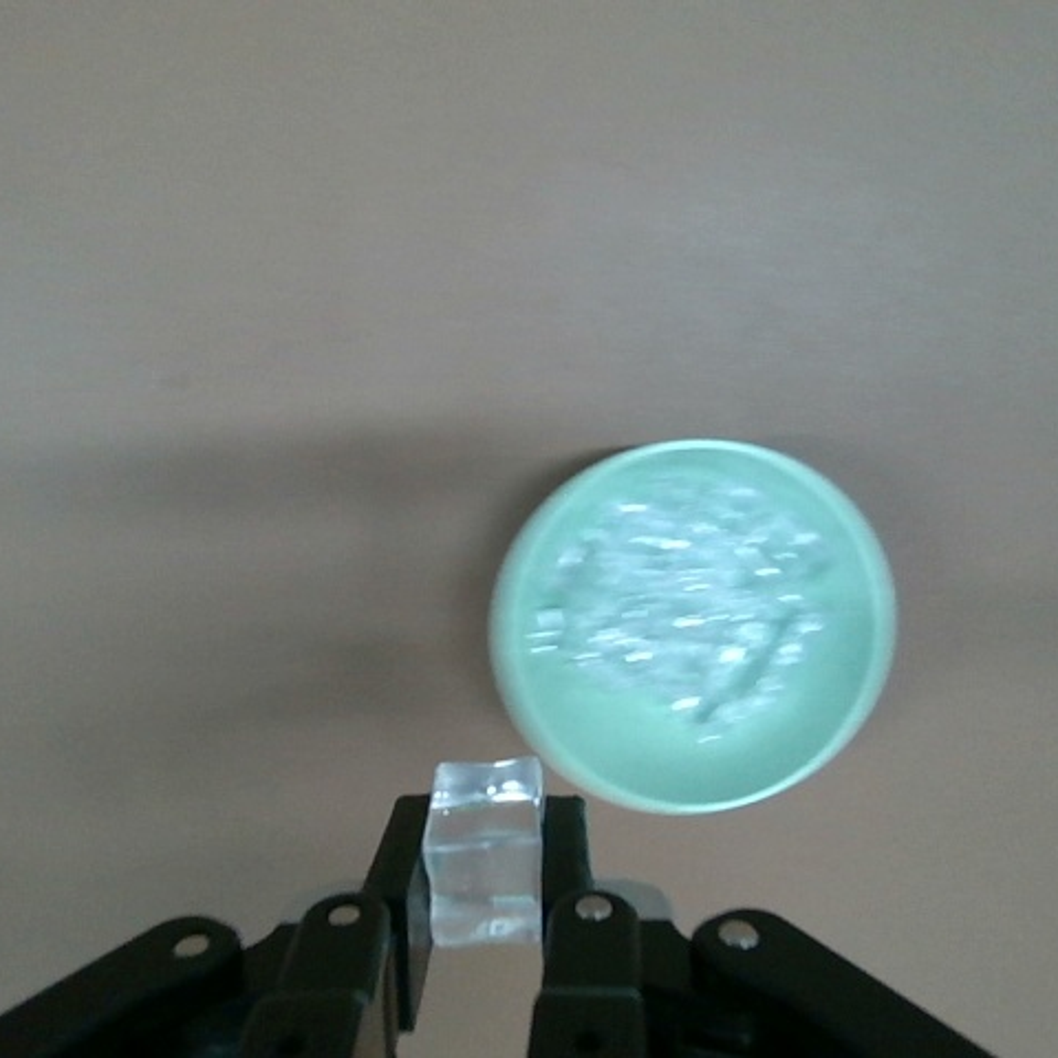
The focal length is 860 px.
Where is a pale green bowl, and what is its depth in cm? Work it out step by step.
Pixel: (611, 739)
Opposite edges: (492, 627), (893, 627)
Size in pixels = 893 − 492 = 401 px
Physical size ≈ 13.9 cm
Depth = focal length × physical size / size in pixels = 860 × 13.9 / 401 = 29.8 cm
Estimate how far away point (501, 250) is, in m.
0.32
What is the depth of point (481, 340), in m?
0.33
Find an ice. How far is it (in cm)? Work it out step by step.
Pixel: (483, 814)
Opposite edges: (482, 763), (482, 942)
Size in pixels = 942 − 763 = 179 px
Physical size ≈ 3.2 cm
Depth = focal length × physical size / size in pixels = 860 × 3.2 / 179 = 15.4 cm
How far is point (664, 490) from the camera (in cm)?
31.0
